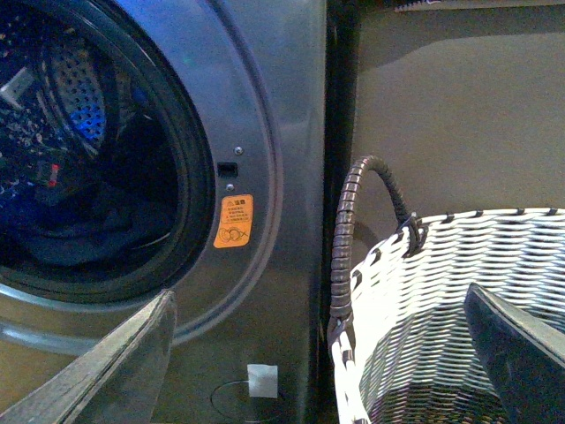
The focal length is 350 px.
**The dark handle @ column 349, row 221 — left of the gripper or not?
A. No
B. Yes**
A

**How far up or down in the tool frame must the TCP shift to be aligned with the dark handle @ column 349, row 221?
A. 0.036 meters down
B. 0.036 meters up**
A

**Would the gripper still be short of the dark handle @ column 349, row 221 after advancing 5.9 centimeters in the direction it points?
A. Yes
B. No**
A

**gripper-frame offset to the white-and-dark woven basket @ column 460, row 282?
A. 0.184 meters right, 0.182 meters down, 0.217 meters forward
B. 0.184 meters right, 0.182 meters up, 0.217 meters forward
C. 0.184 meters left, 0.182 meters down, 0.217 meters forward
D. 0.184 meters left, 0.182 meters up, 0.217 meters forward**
A

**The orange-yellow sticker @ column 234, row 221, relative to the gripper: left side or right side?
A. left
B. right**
A

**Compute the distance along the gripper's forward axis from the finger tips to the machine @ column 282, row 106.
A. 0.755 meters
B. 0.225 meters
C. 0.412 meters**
B

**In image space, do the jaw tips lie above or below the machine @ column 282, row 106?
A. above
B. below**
B

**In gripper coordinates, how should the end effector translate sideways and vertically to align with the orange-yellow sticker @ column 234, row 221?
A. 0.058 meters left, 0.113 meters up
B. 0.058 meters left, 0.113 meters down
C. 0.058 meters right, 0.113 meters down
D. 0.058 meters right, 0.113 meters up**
B

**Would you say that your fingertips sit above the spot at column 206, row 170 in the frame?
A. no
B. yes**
A

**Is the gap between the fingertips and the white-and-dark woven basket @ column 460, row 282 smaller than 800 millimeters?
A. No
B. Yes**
B

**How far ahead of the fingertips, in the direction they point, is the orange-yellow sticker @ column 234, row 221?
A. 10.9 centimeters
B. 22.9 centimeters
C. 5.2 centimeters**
B

